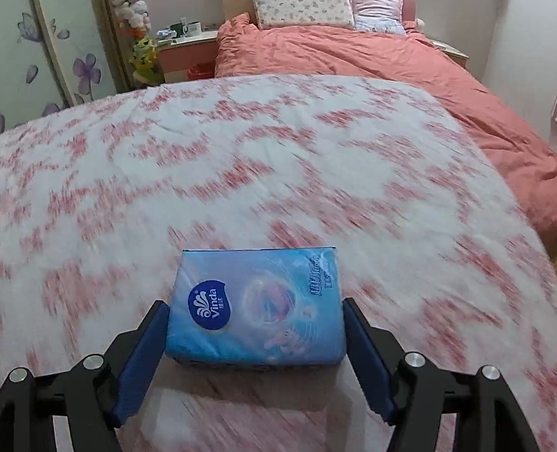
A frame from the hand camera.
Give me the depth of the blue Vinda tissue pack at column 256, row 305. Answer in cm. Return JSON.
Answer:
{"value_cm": 10.2}
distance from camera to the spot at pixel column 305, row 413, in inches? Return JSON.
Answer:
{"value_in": 4.0}
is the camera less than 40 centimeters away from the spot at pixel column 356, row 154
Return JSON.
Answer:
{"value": true}
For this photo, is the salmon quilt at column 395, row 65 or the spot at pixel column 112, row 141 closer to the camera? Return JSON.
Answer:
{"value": "spot at pixel column 112, row 141"}
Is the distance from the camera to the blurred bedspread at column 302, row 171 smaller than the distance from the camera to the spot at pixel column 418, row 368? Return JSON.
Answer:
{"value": false}
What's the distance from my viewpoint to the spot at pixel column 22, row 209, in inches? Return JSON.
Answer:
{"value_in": 6.9}
